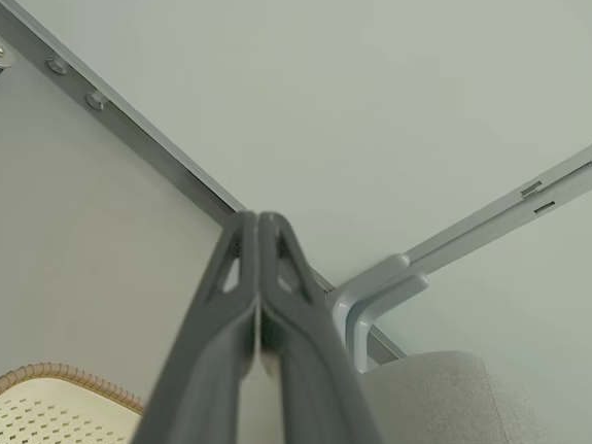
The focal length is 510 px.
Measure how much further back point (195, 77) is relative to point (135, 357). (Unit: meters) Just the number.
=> 0.110
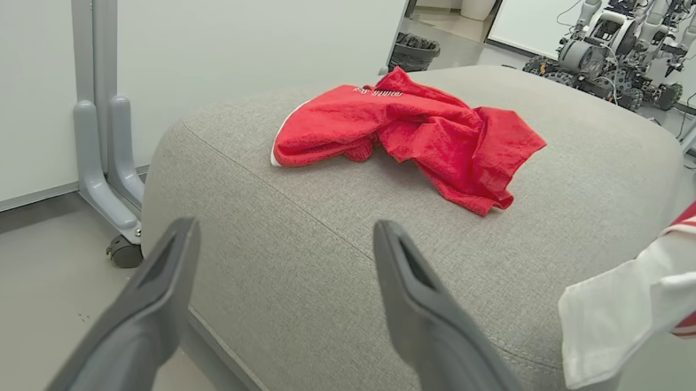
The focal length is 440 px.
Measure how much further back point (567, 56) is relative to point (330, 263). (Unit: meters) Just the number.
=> 2.112
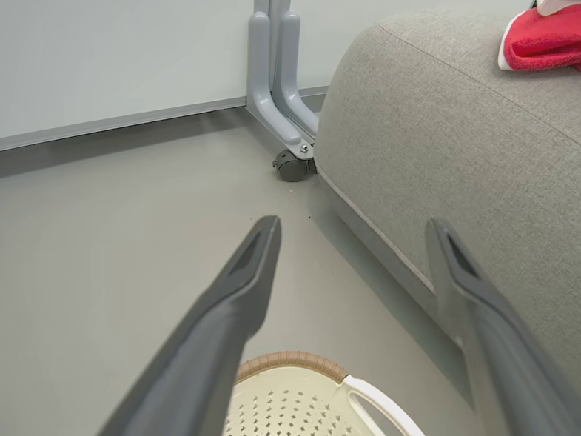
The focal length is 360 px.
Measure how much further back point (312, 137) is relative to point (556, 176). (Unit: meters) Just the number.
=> 0.438
